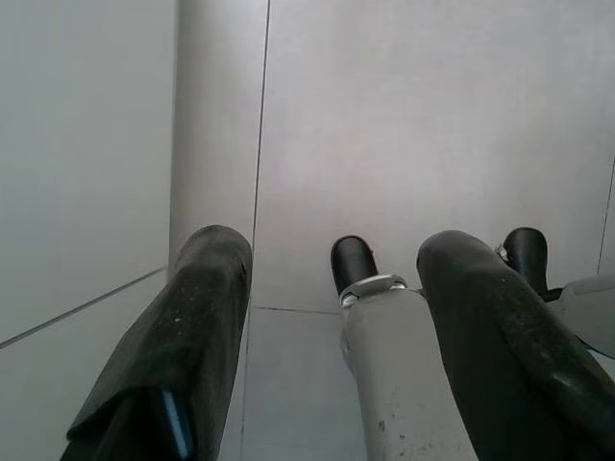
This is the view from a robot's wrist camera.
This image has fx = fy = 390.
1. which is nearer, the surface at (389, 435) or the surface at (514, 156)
the surface at (389, 435)
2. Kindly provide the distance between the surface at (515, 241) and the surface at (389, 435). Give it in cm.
around 58.5 centimetres
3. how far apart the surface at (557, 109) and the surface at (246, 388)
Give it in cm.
around 69.3 centimetres
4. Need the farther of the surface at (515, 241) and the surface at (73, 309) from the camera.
the surface at (515, 241)
